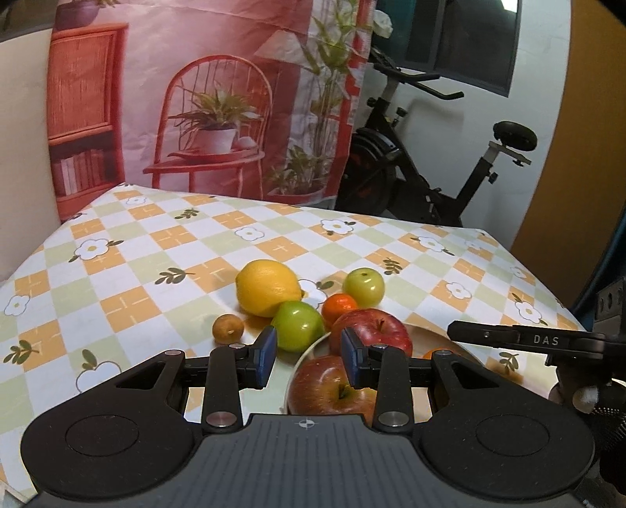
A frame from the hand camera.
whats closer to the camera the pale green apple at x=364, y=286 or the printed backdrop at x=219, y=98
Pretty sure it's the pale green apple.

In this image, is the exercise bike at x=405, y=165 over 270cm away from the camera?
No

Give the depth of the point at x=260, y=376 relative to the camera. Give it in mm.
I'd estimate 103mm.

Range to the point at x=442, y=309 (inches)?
About 13.9in from the camera.

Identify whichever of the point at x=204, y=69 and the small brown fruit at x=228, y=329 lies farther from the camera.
I'd go with the point at x=204, y=69.

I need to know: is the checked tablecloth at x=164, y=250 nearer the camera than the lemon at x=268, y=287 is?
No

